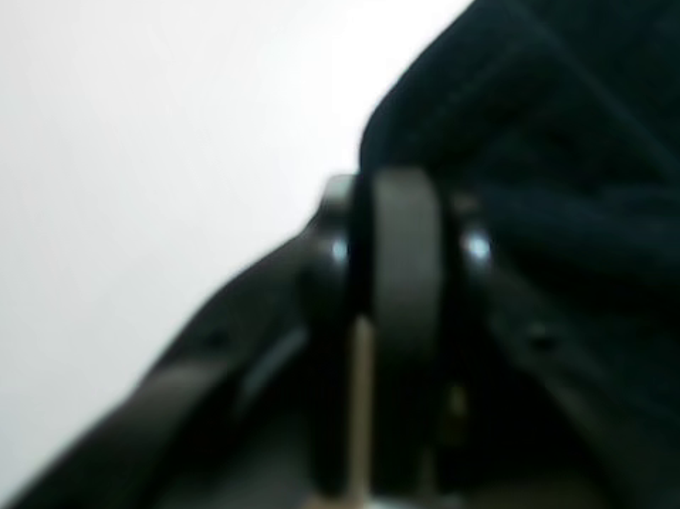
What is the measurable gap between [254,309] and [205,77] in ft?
0.304

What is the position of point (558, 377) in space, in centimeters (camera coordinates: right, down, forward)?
(2.3, 1.3, 8.0)

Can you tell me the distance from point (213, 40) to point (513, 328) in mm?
113

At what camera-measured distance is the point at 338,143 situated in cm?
16.4

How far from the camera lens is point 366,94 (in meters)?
0.168

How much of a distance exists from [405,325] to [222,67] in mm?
93

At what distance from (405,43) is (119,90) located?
63mm

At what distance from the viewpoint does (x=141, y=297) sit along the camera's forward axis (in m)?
0.151

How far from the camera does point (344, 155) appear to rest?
163 mm

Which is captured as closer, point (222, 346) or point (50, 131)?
point (222, 346)

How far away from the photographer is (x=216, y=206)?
0.158 meters

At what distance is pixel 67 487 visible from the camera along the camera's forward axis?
0.211 feet

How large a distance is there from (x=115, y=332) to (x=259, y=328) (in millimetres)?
69

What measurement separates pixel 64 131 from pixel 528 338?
0.383 feet

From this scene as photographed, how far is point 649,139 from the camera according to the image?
16.4 centimetres

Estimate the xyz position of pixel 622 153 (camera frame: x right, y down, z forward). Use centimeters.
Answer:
(6.0, -2.1, 16.2)

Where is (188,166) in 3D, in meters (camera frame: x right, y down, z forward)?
(-0.031, -0.018, 0.162)

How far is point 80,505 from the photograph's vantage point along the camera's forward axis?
2.45 inches

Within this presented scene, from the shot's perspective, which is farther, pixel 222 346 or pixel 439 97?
pixel 439 97

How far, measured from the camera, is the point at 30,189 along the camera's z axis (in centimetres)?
16.0

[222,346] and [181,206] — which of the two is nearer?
[222,346]
